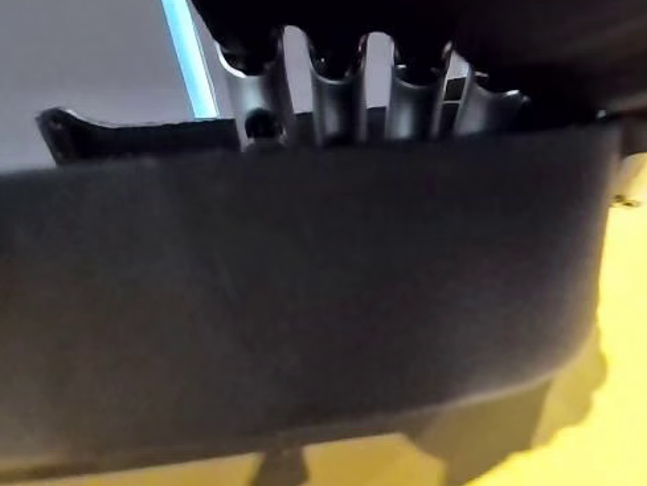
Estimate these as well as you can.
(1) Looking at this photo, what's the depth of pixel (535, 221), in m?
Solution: approximately 0.059 m
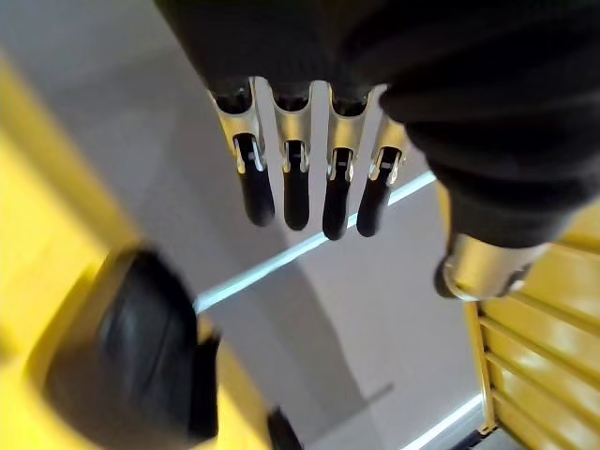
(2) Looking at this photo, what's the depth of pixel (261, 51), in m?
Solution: approximately 0.061 m
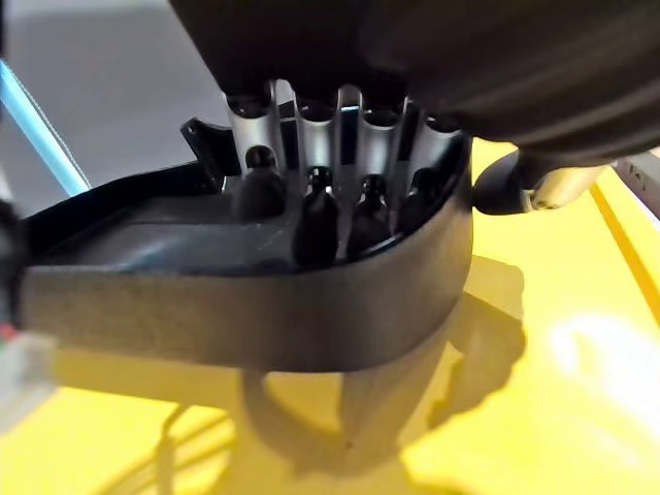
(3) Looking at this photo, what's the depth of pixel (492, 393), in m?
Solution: approximately 0.106 m
